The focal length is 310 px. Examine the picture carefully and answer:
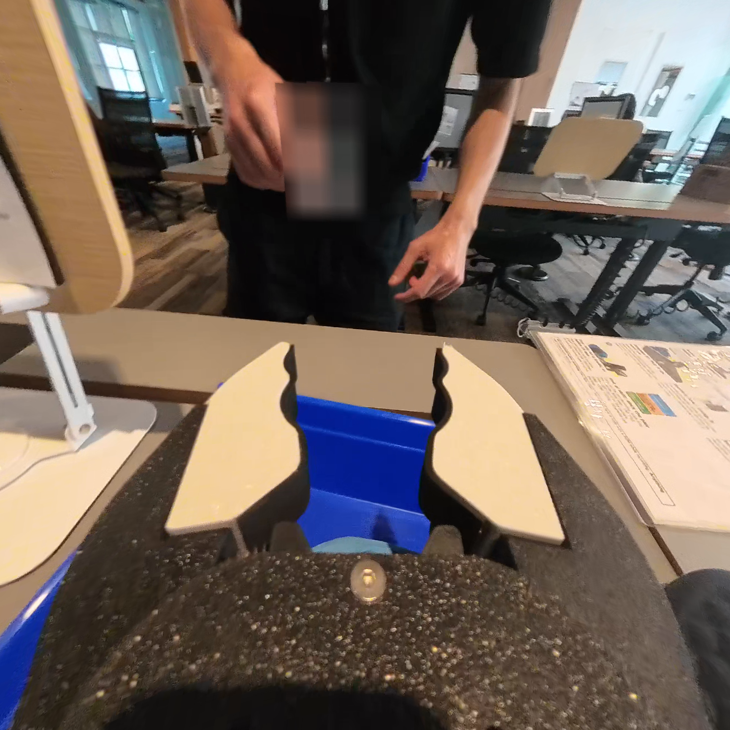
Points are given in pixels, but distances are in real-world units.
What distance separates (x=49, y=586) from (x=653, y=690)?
0.195 metres

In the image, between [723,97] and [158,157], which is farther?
[723,97]

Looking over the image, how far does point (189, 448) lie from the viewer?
0.076 m

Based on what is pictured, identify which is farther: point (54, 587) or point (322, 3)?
point (322, 3)

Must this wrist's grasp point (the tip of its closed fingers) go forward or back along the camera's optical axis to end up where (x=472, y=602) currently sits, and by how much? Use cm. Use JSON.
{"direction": "back", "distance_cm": 9.7}

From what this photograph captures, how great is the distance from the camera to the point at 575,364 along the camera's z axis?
0.418 metres

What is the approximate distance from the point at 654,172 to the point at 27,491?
624.6 centimetres

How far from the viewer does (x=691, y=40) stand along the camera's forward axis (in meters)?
4.820

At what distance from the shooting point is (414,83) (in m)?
0.394

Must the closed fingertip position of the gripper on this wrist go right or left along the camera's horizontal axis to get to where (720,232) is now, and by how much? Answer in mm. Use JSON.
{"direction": "right", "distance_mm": 1698}

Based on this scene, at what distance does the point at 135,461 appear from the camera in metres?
0.281

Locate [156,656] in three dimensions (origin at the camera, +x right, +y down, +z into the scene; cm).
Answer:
(-2.8, 3.9, 4.1)

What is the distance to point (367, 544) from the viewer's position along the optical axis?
232mm

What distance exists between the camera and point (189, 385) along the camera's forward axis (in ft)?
1.175

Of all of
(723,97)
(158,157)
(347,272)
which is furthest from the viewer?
(723,97)

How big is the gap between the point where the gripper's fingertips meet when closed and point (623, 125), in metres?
1.719

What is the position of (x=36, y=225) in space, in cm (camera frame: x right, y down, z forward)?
(-18.7, -8.0, 17.5)

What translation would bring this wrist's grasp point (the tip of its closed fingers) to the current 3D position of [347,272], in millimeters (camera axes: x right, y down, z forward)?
(-33, -162, 418)

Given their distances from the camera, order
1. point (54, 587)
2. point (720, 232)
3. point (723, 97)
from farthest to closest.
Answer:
point (723, 97) → point (720, 232) → point (54, 587)

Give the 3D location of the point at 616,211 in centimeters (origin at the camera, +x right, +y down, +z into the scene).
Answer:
(105.4, -64.3, 128.6)

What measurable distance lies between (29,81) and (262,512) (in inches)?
8.78

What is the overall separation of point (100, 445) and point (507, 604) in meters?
0.362

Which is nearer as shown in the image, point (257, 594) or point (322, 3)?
point (257, 594)

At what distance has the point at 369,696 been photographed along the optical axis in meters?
0.039

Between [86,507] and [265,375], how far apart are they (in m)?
0.260

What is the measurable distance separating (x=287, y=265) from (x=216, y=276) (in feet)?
6.584

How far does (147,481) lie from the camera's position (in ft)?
0.223
